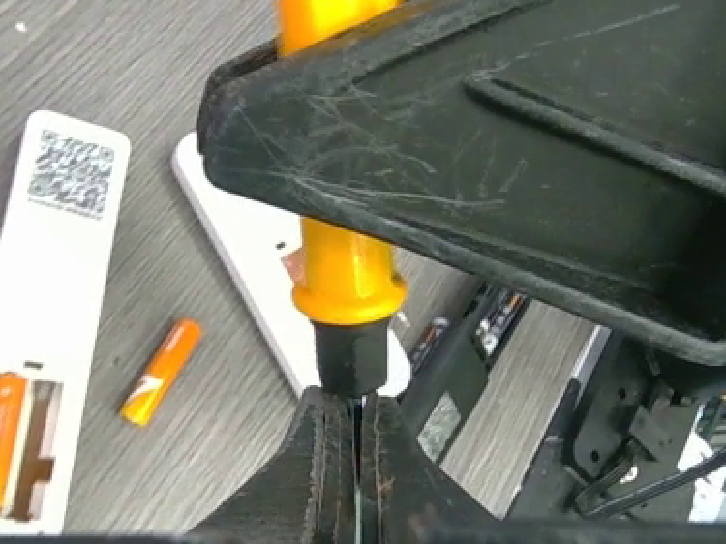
Would the point at (262, 302) be farther from the viewpoint than the point at (519, 481)? Answer yes or no.
no
Would the point at (101, 66) be farther from the viewpoint than the point at (680, 51)? Answer yes or no.
yes
Would the point at (725, 455) be farther from the viewpoint than the point at (380, 72)? Answer yes or no.
yes
